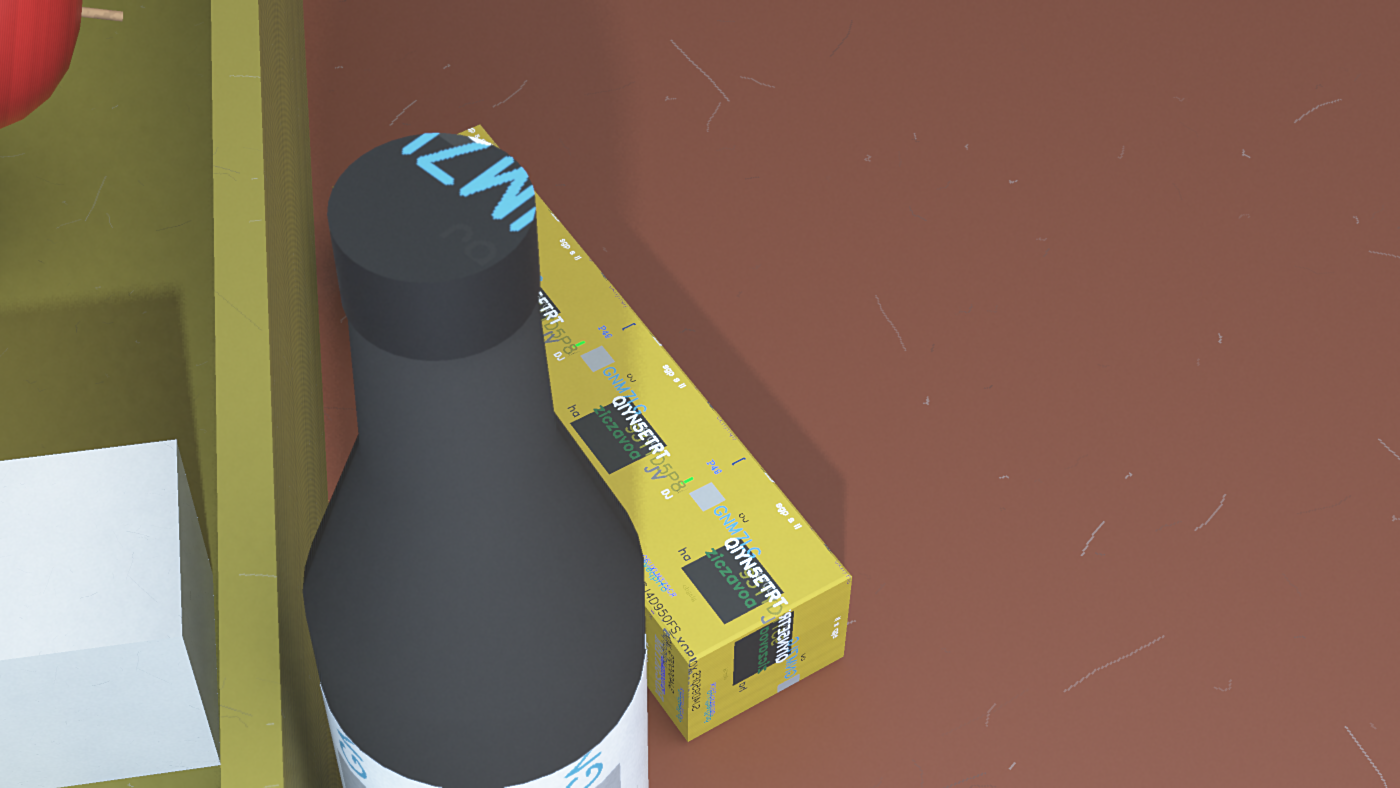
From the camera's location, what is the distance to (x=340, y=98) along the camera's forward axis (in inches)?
26.66

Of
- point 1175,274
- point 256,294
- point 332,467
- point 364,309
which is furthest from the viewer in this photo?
point 1175,274

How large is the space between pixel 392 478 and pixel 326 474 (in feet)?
0.76

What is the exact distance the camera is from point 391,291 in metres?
0.32

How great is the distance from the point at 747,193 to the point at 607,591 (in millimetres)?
284

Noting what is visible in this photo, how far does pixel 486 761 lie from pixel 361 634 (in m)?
0.03

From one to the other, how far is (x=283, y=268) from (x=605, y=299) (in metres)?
0.10

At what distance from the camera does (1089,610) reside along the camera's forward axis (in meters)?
0.56

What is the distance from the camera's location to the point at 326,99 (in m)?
0.68

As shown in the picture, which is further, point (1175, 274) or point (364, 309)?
point (1175, 274)

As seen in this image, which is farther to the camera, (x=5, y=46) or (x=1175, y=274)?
(x=1175, y=274)

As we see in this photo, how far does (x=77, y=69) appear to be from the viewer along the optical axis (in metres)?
0.68

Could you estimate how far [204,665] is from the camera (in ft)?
1.72

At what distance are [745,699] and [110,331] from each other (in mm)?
205

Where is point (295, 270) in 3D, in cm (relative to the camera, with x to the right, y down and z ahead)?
(-9.8, -3.0, 55.3)

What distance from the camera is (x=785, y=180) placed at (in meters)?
0.66

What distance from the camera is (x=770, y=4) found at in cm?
70.6

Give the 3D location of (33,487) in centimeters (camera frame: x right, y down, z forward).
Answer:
(-15.0, 2.1, 51.4)

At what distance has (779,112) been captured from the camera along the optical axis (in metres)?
0.68

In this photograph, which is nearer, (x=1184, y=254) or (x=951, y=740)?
(x=951, y=740)

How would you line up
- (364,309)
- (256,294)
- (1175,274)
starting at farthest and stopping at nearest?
(1175,274) > (256,294) > (364,309)

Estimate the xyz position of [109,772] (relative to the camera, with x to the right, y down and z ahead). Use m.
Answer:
(-0.136, 0.087, 0.525)

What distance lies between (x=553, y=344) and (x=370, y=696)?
0.20 metres
